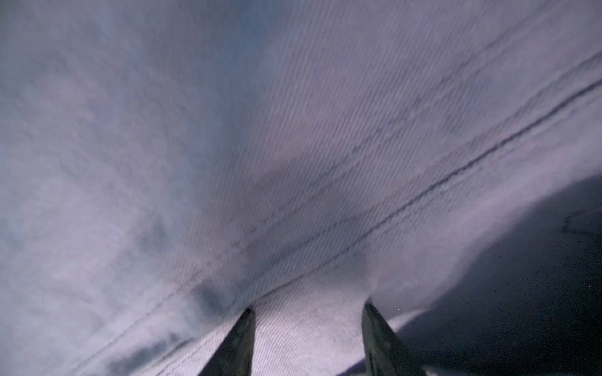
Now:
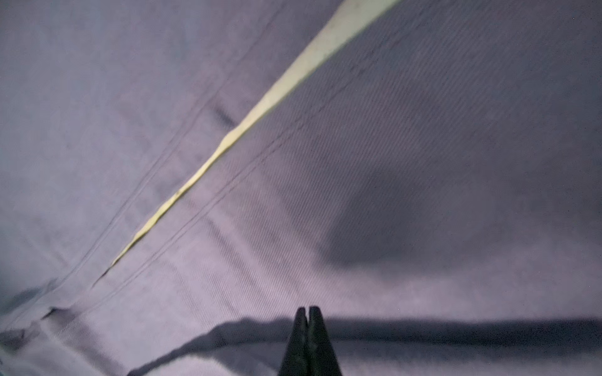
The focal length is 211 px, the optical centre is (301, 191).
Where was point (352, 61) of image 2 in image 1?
[360, 251]
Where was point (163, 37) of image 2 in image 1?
[119, 218]
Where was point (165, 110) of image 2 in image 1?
[125, 289]
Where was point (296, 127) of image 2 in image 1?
[302, 301]
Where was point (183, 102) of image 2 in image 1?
[154, 282]
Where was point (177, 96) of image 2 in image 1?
[145, 276]
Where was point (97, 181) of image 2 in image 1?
out of view
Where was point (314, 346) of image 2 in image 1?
on the gripper
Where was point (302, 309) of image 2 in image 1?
on the gripper
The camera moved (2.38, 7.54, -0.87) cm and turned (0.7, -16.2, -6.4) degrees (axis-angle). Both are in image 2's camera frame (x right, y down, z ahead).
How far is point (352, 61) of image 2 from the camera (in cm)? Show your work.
Same point in image 1: (360, 251)
Lens distortion: small, but non-square pixels can throw off triangulation
Depth by eye ≈ 8.4 cm
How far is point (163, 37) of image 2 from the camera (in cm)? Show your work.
Same point in image 1: (119, 218)
Lens distortion: small, but non-square pixels can throw off triangulation
Depth by eye ≈ 10.4 cm
